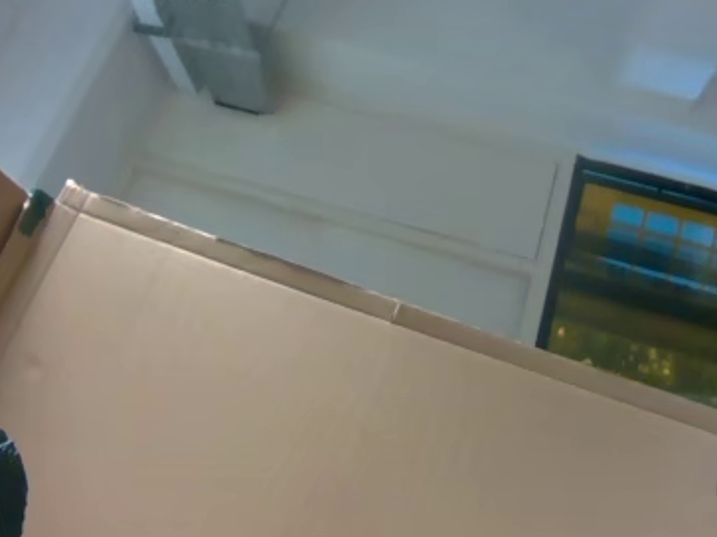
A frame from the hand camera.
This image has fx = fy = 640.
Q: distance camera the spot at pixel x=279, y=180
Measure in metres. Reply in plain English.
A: The camera is 3.028 m from the spot at pixel x=279, y=180.
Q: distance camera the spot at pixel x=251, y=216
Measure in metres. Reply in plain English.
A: The camera is 2.987 m from the spot at pixel x=251, y=216.
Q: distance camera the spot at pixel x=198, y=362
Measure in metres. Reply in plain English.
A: The camera is 0.884 m from the spot at pixel x=198, y=362.
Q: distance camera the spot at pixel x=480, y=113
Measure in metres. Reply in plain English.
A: The camera is 2.852 m from the spot at pixel x=480, y=113.
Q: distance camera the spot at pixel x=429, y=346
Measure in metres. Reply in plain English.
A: The camera is 0.891 m from the spot at pixel x=429, y=346.
